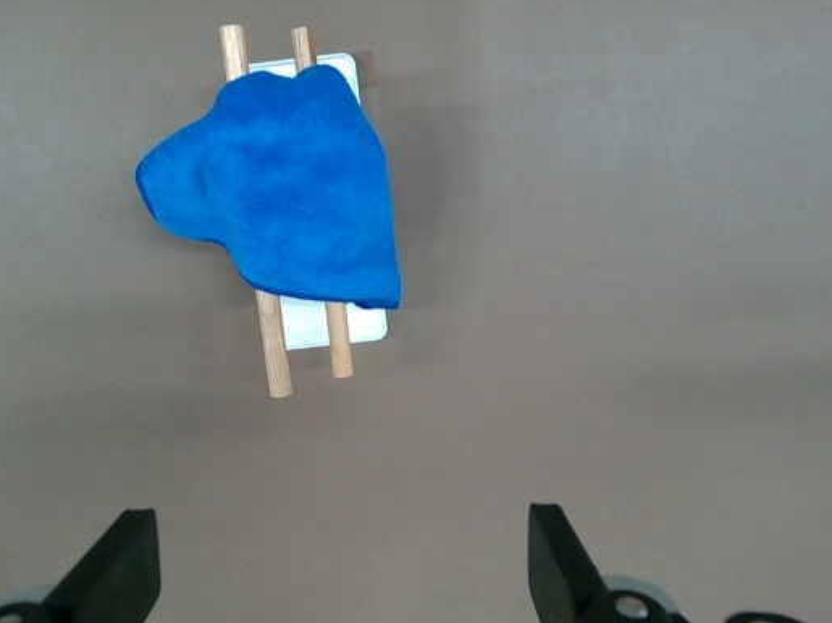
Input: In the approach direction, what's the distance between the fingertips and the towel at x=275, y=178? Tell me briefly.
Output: 0.234 metres from the fingertips.
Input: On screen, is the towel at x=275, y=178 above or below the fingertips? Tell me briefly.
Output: In the image, the towel at x=275, y=178 is above the fingertips.
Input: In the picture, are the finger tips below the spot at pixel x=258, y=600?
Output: No.
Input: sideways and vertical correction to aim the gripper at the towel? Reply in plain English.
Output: 0.059 metres to the left and 0.106 metres up to line up with the towel.
